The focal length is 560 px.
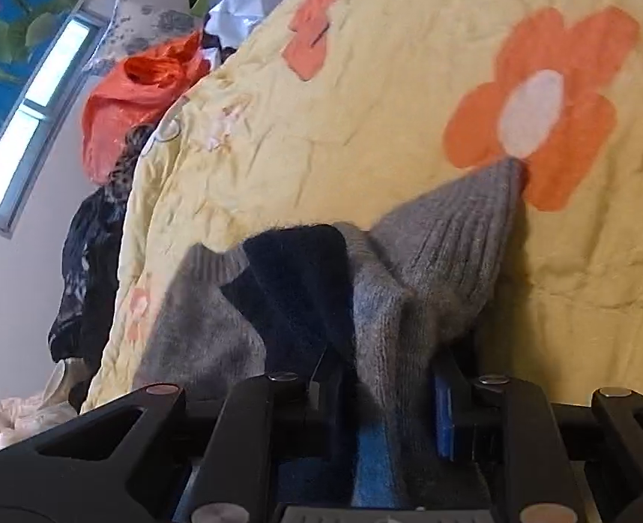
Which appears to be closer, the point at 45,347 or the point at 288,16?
the point at 288,16

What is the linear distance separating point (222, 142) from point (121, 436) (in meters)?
0.486

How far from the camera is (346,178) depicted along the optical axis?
297 millimetres

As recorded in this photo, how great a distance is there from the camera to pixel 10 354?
6.409 ft

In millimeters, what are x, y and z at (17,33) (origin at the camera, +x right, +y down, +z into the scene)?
(-1416, -991, 2115)

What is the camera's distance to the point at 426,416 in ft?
0.367

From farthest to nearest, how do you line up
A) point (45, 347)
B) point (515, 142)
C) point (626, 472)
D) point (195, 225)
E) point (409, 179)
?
point (45, 347)
point (195, 225)
point (409, 179)
point (515, 142)
point (626, 472)

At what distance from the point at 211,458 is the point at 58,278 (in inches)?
90.26

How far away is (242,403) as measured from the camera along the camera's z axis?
0.089 metres

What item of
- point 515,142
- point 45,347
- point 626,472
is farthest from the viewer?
point 45,347

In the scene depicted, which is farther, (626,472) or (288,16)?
(288,16)

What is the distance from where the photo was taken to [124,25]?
210.0 cm

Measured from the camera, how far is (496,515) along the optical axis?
0.060 metres

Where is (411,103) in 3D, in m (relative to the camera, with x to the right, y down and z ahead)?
(0.043, -0.077, 0.262)

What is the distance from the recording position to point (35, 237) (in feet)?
6.824

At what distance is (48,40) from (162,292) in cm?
219.9

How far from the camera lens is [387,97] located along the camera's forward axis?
0.288 m

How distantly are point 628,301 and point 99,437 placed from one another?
11.7 centimetres

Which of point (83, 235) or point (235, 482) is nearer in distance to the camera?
point (235, 482)

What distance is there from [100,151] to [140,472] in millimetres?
1139

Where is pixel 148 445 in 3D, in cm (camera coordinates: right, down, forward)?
(-2.5, 2.6, 7.4)

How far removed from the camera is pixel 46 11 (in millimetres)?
2192

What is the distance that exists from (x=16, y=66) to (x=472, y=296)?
2557 mm
